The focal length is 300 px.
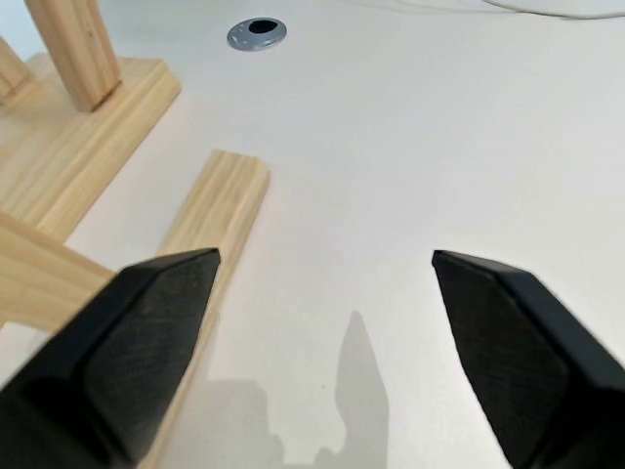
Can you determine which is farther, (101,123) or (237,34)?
(237,34)

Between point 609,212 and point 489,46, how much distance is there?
0.18 metres

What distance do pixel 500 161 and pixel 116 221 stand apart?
0.25 meters

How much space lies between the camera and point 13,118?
21.0 centimetres

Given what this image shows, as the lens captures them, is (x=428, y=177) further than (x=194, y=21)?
No

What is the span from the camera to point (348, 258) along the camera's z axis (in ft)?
0.54

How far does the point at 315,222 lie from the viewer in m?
0.18

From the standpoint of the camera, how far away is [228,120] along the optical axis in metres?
0.23

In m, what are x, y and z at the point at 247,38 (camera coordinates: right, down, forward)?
(-0.068, -0.199, 0.283)

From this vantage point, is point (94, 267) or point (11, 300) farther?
point (94, 267)

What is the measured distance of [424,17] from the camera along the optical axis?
28.7 centimetres

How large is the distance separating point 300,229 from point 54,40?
175 millimetres

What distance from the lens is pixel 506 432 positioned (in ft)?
0.21

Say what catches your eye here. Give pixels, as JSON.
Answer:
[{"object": "cable grommet", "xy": [258, 32]}]

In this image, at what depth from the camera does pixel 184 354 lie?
0.260ft

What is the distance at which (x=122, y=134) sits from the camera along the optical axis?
202mm

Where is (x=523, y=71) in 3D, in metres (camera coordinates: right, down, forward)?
(0.162, -0.139, 0.233)

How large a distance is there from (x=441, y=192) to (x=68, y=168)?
0.23 m
